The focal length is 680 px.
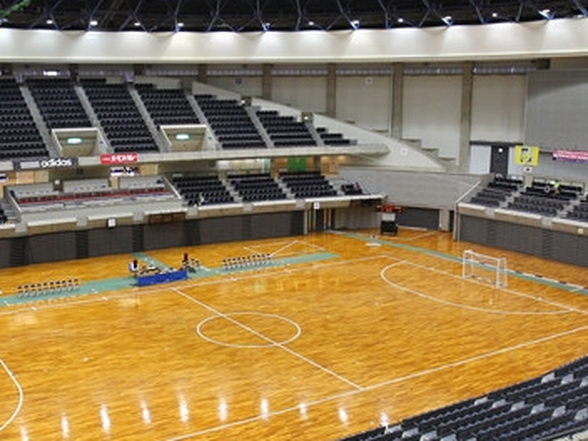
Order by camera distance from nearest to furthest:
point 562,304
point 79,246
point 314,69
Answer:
1. point 562,304
2. point 79,246
3. point 314,69

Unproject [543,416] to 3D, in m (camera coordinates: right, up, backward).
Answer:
(5.07, -4.04, -15.06)

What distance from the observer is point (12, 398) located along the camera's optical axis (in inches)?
682

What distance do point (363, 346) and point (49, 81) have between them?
27679 millimetres

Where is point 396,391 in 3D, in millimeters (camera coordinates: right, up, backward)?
(2644, -4510, -18686)

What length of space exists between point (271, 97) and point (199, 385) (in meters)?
29.4

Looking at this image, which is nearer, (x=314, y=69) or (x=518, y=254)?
(x=518, y=254)

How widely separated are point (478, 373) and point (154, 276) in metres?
14.6

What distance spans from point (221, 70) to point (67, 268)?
62.0 feet

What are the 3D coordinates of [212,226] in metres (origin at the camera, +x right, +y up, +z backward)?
(-4.48, -0.32, -37.23)

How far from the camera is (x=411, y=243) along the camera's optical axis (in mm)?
38034

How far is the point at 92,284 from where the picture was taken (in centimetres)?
2867

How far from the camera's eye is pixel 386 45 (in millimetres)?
39727

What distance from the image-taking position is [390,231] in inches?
1579

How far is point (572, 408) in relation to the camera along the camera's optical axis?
15.4 m

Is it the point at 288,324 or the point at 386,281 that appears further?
the point at 386,281

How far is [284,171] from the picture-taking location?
139 ft

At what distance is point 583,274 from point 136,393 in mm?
22199

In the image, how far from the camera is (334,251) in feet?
118

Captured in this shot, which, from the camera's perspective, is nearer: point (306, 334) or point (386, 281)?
point (306, 334)

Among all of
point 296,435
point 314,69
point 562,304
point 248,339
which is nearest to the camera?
point 296,435

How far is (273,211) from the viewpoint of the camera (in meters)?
38.5

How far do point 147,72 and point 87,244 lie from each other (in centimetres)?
1449
